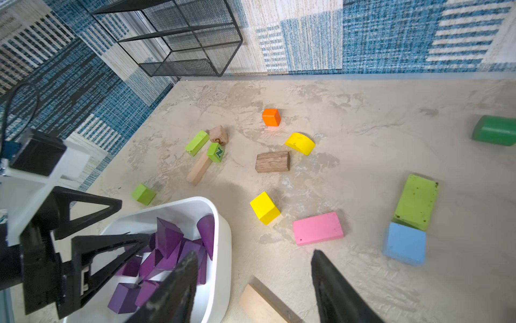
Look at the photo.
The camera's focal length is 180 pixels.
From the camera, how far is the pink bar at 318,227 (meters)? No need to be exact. roughly 0.24 m
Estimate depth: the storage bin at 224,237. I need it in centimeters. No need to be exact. roughly 26 cm
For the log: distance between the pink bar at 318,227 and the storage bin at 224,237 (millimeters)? roughly 130 mm
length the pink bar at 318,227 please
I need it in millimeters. roughly 62 mm
